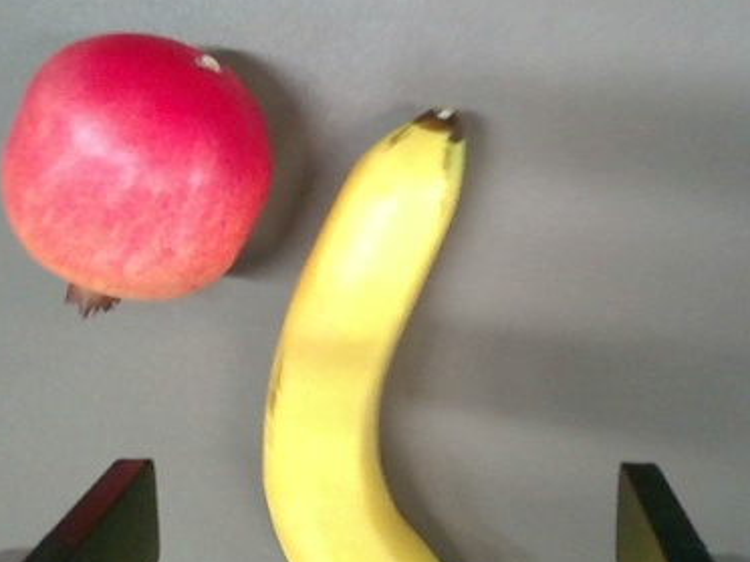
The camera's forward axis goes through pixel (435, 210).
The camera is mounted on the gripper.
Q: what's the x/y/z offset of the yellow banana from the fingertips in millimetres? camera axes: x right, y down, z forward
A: -17, 53, 97
